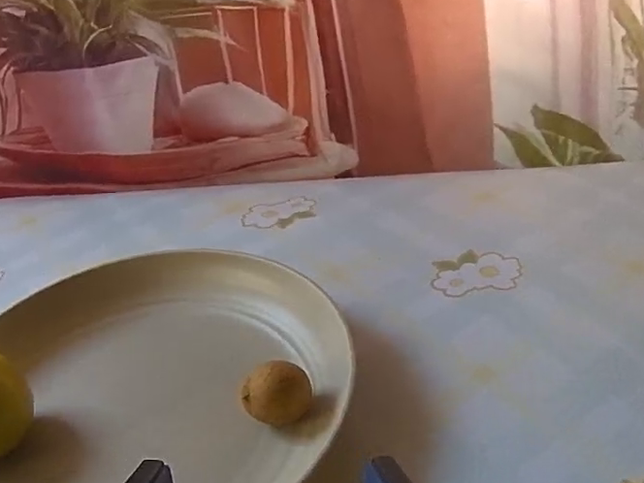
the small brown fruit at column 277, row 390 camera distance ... 0.273 metres
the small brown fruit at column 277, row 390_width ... 0.027 metres
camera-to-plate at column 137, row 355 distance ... 0.336 metres
